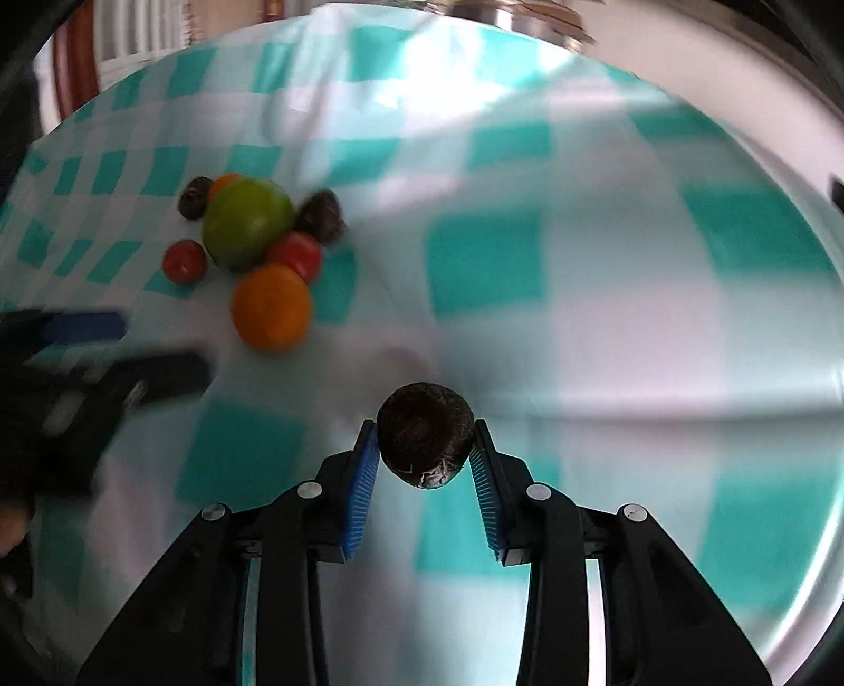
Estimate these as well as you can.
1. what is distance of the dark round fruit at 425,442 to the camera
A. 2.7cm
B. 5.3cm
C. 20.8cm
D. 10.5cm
D
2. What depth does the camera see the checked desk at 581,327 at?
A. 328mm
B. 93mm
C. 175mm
B
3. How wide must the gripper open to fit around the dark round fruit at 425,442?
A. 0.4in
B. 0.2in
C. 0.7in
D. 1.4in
D
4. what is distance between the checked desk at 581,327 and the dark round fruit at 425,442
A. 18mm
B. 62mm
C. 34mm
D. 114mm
B
